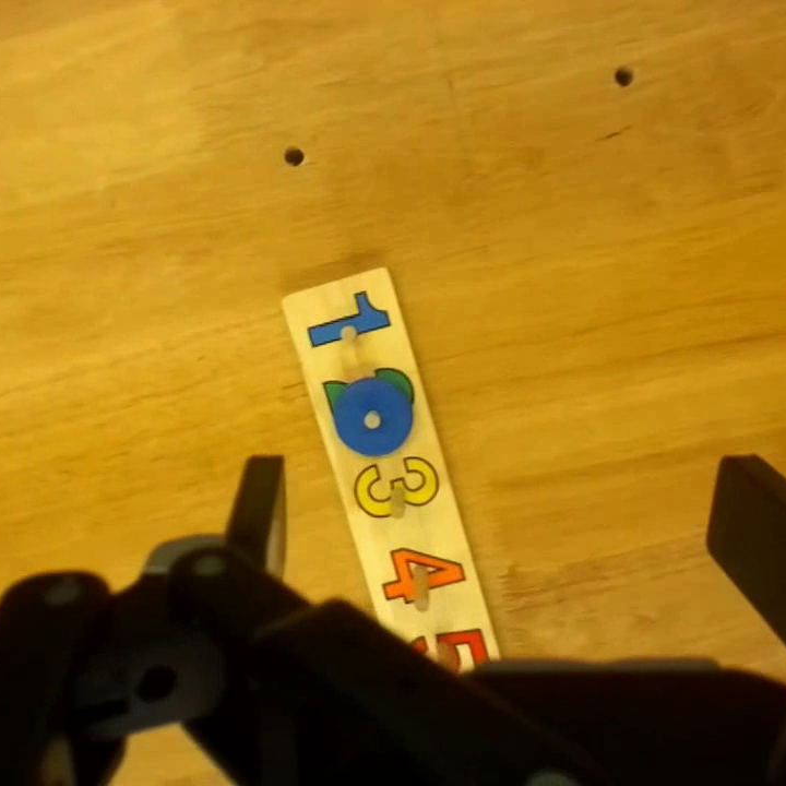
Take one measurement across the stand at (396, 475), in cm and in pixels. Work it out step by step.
Real size ≈ 5.5 cm
Edge pixels: (339, 493), (445, 461)
Apparent size = sqrt((445 - 339)^2 + (493 - 461)^2) = 111 px
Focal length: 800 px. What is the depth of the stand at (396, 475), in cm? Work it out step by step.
Depth = focal length * real size / apparent size = 800 * 5.5 / 111 = 39.6 cm
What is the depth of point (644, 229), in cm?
37.5
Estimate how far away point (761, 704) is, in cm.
9.0
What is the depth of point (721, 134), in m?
0.368
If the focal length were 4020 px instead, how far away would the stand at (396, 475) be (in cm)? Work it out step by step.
Depth = focal length * real size / apparent size = 4020 * 5.5 / 111 = 199.2 cm
